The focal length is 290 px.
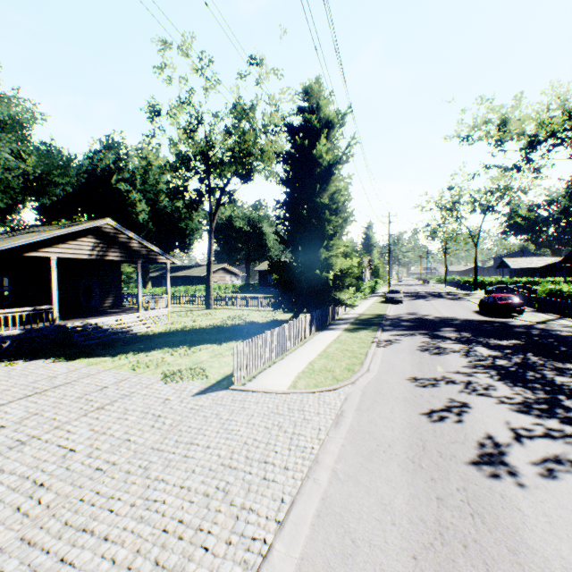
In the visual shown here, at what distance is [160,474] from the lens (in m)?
4.93

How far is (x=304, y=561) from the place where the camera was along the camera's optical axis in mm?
3414

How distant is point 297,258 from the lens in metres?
20.6

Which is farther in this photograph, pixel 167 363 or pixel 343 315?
pixel 343 315

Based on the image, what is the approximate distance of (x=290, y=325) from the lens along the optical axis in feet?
43.0

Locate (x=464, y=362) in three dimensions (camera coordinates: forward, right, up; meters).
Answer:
(11.03, 6.88, -2.95)

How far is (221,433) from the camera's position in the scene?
20.2ft

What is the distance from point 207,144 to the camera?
23.2m

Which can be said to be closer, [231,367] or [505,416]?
[505,416]

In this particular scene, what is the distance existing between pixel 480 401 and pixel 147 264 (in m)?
22.5

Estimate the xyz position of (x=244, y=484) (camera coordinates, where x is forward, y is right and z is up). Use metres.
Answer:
(4.62, -0.67, -3.22)

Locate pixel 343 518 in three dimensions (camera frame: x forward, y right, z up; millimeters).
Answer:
(4004, 807, -3259)

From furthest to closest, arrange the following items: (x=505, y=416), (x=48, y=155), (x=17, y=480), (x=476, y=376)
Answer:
(x=48, y=155) → (x=476, y=376) → (x=505, y=416) → (x=17, y=480)

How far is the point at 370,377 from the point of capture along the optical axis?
948cm

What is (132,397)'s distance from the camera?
8.19 m

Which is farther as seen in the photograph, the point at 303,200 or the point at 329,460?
the point at 303,200

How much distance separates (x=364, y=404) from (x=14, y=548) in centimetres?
675

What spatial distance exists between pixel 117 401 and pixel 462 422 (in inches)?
347

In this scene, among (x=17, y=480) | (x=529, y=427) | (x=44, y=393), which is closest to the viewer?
(x=17, y=480)

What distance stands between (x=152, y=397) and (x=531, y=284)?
67.6 meters

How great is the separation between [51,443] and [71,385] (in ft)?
12.2

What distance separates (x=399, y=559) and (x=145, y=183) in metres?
51.4

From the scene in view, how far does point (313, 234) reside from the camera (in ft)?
61.2
